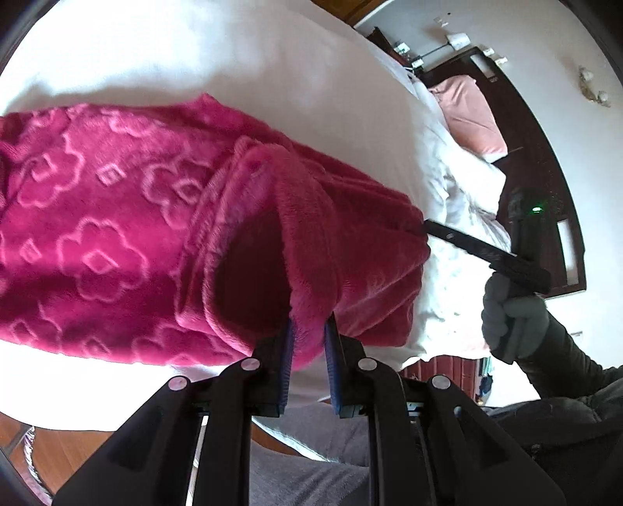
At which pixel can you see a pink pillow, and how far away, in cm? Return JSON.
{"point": [471, 113], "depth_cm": 112.6}
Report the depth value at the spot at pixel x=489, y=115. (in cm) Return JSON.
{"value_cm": 105.9}
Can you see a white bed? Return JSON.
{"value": true}
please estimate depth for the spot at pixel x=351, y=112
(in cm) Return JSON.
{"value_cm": 36.3}
